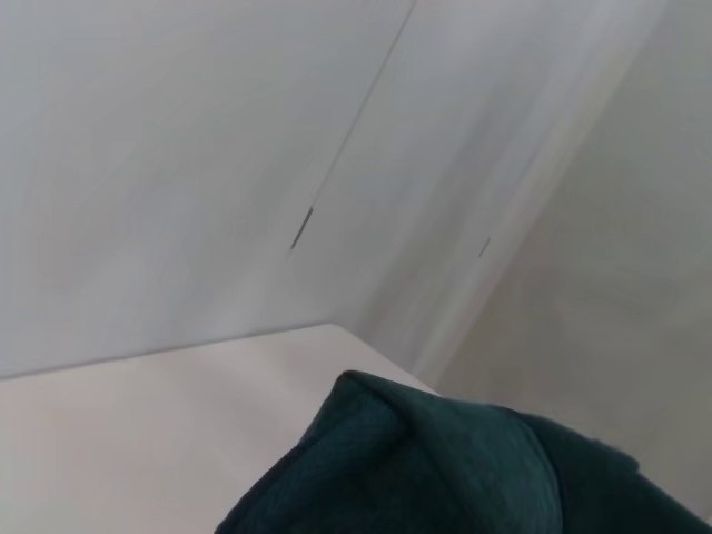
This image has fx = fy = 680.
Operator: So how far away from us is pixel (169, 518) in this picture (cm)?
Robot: 40.7
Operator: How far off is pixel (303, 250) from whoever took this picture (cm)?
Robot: 68.7
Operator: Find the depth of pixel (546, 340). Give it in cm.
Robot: 166.8
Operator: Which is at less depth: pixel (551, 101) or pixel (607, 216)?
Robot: pixel (551, 101)
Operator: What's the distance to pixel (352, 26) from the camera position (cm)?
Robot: 53.9
